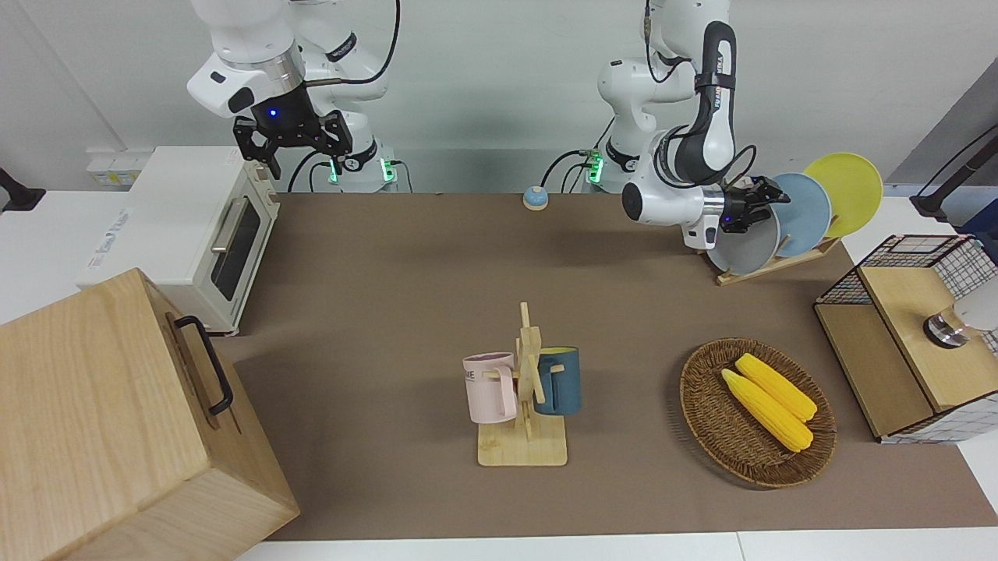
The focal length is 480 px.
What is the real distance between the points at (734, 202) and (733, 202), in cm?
0.2
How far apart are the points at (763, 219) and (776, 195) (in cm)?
6.6
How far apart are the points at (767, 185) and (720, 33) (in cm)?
30.4
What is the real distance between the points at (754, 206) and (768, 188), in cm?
4.2
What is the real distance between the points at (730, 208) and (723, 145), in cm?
18.5
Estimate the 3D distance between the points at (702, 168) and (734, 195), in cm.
18.5
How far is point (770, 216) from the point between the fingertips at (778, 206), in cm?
2.5
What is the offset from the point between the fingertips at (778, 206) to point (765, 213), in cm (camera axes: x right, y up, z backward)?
-1.9, -1.1, -1.5
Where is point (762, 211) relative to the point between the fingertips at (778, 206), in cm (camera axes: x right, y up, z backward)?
-2.4, -0.8, -1.6
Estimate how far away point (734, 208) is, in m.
0.921
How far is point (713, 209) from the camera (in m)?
0.900
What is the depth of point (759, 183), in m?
0.924
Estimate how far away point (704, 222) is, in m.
0.907
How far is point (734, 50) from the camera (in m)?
0.784
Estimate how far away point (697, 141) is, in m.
0.775
